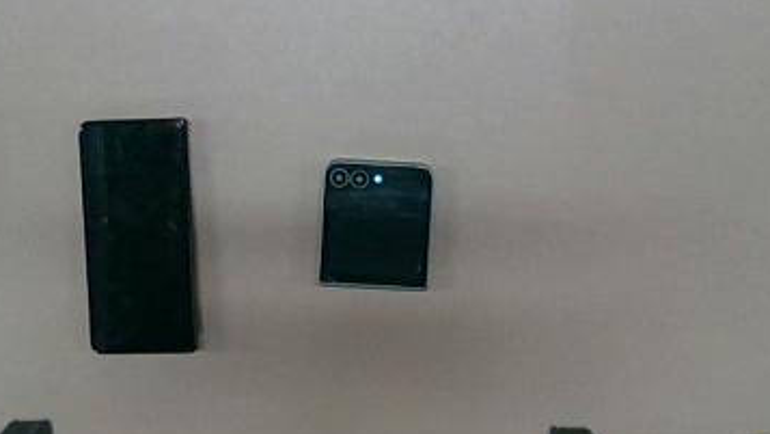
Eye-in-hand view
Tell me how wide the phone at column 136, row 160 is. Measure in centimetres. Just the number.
7.2
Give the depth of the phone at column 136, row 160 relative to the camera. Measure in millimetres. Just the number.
546
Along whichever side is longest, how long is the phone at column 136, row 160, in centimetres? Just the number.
15.5
